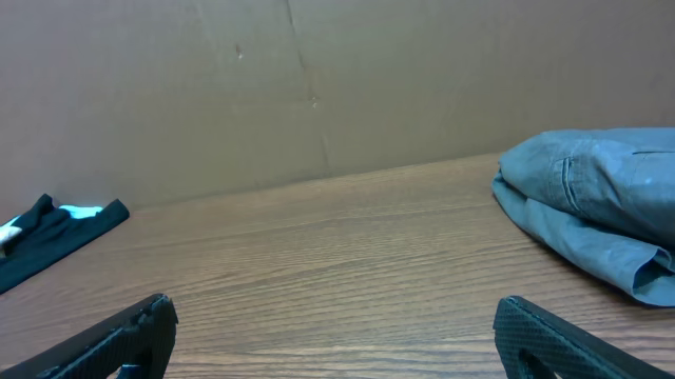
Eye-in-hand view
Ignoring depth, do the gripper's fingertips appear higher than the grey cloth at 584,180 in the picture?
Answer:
No
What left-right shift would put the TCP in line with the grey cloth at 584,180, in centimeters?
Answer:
Right 23.3 cm
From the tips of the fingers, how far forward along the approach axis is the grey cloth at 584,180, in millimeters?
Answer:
222 mm
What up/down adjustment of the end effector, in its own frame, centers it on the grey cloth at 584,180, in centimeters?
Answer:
Down 5.4 cm
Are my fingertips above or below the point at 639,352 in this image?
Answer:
Above
